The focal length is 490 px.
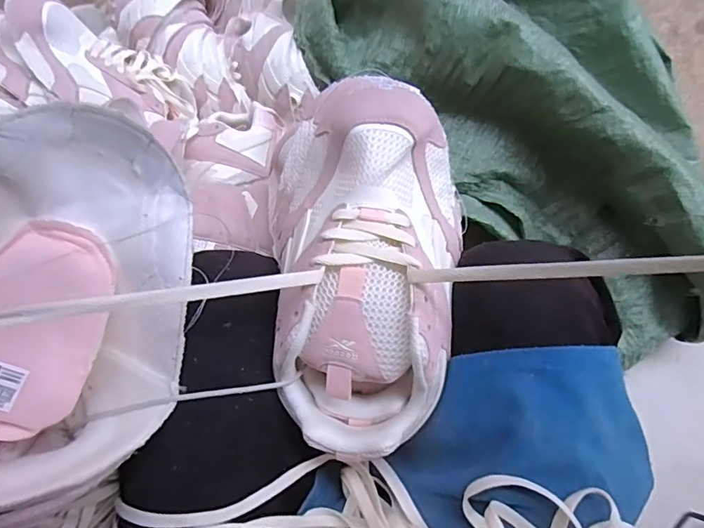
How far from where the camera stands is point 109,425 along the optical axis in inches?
12.65

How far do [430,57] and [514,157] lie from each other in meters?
0.174

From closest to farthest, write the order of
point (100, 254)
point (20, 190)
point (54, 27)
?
1. point (20, 190)
2. point (100, 254)
3. point (54, 27)

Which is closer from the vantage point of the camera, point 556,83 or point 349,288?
point 349,288

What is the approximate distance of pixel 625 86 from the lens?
0.667m

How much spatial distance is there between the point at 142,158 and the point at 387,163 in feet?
0.492

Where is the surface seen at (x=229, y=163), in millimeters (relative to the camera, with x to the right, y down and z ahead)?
(-149, -122, 604)

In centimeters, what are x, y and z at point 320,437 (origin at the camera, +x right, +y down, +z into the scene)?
(-2.0, 11.0, 31.2)

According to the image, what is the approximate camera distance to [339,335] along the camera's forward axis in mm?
304

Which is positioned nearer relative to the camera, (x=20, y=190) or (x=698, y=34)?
(x=20, y=190)

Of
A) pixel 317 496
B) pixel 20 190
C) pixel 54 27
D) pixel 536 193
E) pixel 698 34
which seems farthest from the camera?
pixel 698 34

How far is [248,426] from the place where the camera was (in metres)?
0.320

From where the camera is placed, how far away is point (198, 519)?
308 millimetres

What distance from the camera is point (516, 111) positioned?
0.627 m

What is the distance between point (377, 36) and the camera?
0.690 m

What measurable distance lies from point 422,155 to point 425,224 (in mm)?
48

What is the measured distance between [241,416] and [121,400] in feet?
0.268

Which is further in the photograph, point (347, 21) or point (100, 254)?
point (347, 21)

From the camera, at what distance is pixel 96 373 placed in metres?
0.334

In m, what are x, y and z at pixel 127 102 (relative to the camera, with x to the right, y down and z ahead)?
(-0.246, -0.176, 0.546)

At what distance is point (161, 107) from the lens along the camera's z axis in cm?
60.5

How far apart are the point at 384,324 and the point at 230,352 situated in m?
0.101

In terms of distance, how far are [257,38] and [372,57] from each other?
0.163 meters
